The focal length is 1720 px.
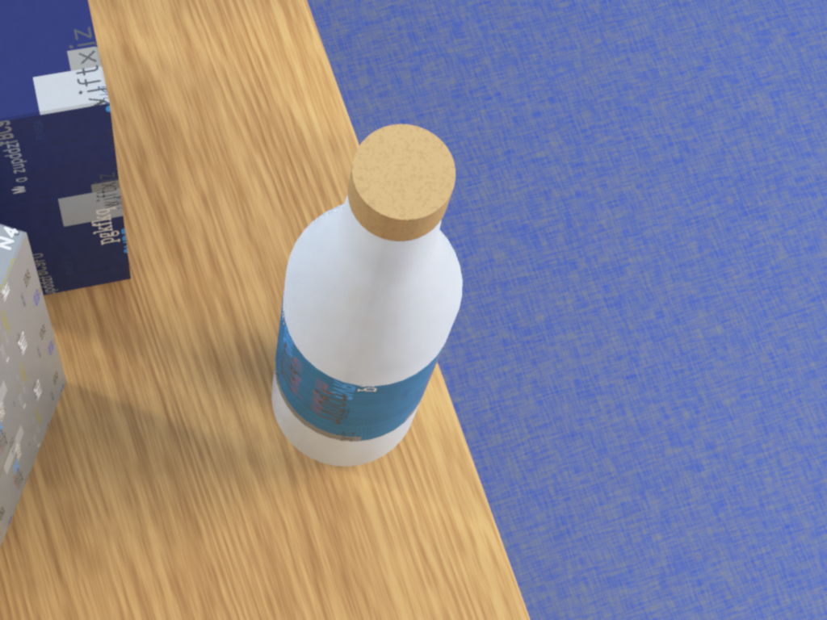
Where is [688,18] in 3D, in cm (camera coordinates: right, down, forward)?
(26.0, -27.5, 162.7)

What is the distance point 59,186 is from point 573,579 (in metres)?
0.91

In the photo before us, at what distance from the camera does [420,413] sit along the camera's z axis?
0.71 m

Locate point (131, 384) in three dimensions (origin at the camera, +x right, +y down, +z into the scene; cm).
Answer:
(-11.5, 3.1, 70.3)

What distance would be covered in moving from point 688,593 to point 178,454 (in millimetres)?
836

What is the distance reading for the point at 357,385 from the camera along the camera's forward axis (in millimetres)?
594

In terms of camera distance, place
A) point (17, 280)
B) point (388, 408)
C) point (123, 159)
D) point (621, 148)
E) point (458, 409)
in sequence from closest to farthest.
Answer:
point (17, 280)
point (388, 408)
point (123, 159)
point (458, 409)
point (621, 148)

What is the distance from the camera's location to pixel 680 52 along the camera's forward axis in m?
1.61

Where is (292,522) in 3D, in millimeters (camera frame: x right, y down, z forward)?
(-49, 86, 692)

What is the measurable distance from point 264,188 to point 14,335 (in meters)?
0.18

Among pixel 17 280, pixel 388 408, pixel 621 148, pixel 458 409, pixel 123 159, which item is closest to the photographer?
pixel 17 280

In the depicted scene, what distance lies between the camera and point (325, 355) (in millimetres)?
577

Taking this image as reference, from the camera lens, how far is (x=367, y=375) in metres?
0.58

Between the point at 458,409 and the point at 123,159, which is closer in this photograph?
the point at 123,159

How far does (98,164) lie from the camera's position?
60.3 centimetres

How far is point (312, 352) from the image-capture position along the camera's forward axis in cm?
58.4

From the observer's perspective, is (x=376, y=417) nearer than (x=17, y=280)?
No

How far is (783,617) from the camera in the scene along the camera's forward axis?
4.748ft

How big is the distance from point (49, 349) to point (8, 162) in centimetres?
8.9

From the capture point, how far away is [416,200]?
492mm

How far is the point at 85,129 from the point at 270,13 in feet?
0.69

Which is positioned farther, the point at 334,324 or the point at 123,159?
the point at 123,159

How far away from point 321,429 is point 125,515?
0.09m
